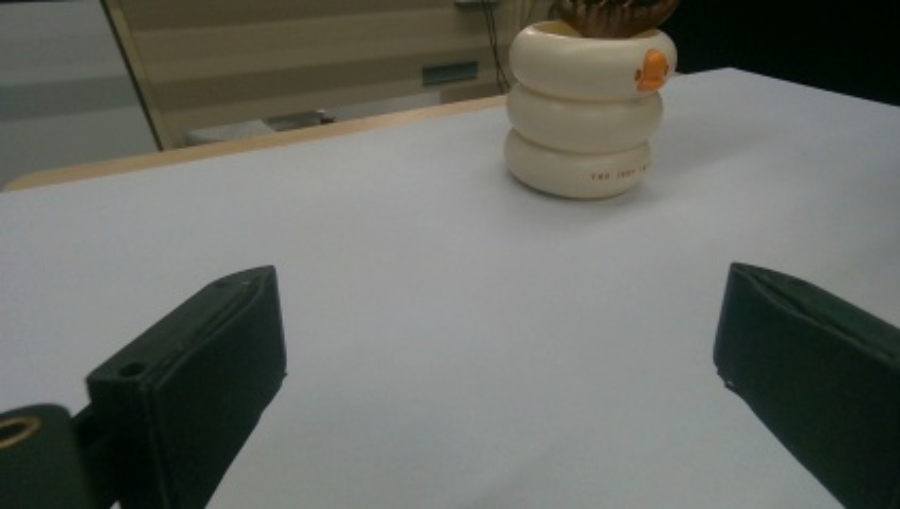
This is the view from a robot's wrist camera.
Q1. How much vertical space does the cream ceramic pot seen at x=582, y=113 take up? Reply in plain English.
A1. I'd say 0.098 m.

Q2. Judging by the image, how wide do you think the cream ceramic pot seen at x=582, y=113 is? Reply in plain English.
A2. About 0.096 m across.

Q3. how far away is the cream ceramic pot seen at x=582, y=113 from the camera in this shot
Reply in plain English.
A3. It's about 0.275 m away.

